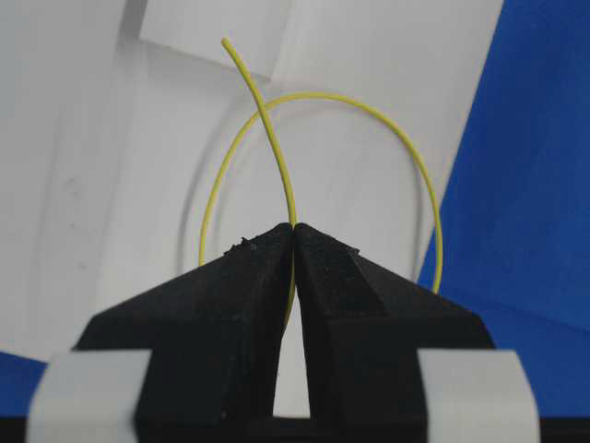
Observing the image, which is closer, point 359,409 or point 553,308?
point 359,409

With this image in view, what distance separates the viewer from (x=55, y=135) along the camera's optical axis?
253 millimetres

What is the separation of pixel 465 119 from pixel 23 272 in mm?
211

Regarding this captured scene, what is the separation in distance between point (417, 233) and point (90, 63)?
16.3 centimetres

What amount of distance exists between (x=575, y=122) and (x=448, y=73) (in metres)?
0.07

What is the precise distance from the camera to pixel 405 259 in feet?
0.90

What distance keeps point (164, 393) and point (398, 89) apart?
0.721 ft

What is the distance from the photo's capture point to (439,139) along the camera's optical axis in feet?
0.87

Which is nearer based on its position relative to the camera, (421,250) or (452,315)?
(452,315)

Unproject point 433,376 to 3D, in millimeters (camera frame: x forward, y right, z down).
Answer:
(67, 17, 18)

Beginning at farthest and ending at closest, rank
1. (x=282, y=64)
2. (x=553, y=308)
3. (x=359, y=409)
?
(x=553, y=308) → (x=282, y=64) → (x=359, y=409)

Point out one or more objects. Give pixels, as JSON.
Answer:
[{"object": "solder", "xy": [268, 129]}]

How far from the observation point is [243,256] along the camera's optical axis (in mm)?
115

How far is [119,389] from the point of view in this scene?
65 mm

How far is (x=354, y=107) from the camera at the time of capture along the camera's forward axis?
0.26 m

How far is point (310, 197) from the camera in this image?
0.27 meters

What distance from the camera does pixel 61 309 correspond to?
0.876 feet

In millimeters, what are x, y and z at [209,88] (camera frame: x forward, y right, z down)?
(254, -33, -56)
